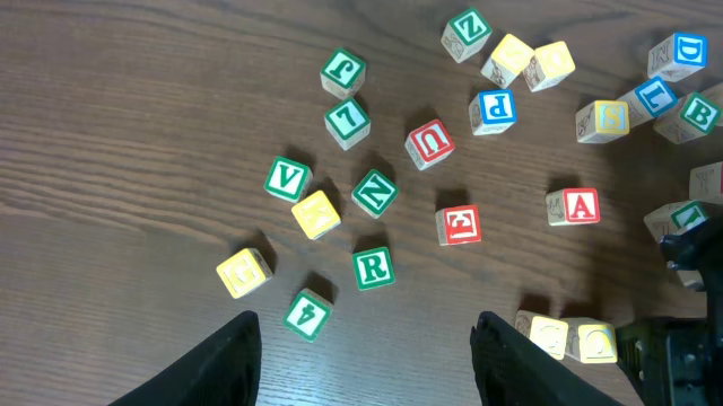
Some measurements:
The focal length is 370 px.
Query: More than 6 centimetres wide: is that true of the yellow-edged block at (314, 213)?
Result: nope
